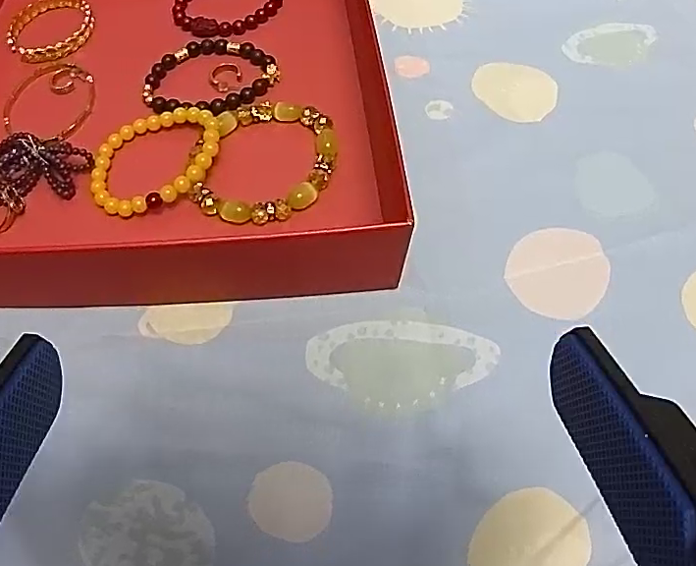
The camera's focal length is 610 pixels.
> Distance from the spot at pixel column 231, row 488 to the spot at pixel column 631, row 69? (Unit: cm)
They're about 30.2 cm apart.
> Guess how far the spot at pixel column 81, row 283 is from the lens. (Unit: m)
0.222 m, roughly.
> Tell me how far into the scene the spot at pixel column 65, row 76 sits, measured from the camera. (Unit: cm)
About 30.5 cm from the camera.
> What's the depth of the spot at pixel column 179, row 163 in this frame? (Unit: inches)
10.9 in from the camera.
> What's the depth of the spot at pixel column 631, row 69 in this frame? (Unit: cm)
31.2 cm from the camera.
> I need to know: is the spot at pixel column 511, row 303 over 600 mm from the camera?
No
